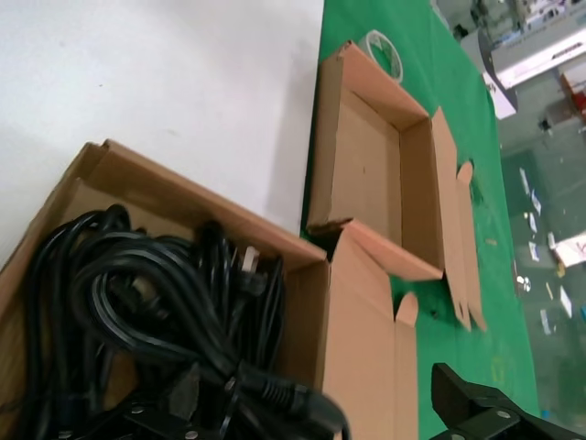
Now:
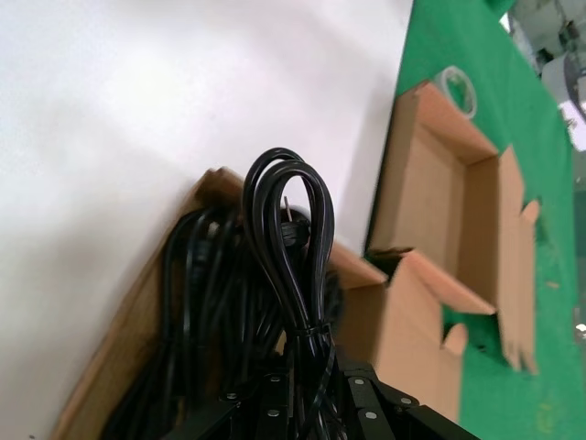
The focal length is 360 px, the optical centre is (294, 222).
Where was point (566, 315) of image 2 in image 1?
[506, 270]
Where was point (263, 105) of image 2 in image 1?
[165, 73]
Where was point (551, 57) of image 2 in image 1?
[466, 32]
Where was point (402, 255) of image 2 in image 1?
[342, 227]
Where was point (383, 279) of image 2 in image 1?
[324, 255]
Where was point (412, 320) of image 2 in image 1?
[360, 295]
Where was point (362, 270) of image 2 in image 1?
[298, 248]
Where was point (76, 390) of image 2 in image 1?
out of view
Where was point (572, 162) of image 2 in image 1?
[496, 125]
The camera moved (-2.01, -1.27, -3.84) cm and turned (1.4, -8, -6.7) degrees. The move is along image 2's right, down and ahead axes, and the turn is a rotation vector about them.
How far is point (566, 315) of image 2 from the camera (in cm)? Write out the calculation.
Match in image 1: (506, 270)
Lens distortion: small
With the camera's turn undone = (506, 270) rotated by (-1.4, 8, 6.7) degrees = (573, 314)
Parallax in x = 573 - 566 = 7 px, too small to triangulate
Depth: about 67.4 cm
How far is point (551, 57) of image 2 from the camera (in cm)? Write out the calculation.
Match in image 1: (466, 32)
Lens distortion: small
With the camera's turn undone = (466, 32) rotated by (-1.4, 8, 6.7) degrees = (553, 53)
Parallax in y = 53 - 57 = -4 px, too small to triangulate
Depth: about 327.4 cm
